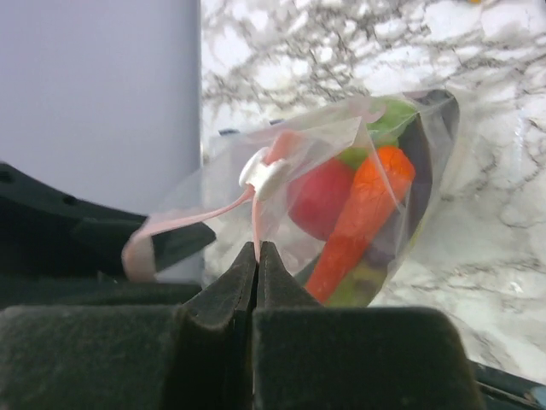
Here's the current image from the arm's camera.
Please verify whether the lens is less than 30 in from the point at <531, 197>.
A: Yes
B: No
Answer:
A
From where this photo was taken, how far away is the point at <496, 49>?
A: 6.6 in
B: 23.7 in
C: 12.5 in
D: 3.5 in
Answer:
C
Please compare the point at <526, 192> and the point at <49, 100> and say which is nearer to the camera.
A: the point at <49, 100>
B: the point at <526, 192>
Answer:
B
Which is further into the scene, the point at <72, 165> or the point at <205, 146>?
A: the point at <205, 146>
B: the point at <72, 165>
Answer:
A
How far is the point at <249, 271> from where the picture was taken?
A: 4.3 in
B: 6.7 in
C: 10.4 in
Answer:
A
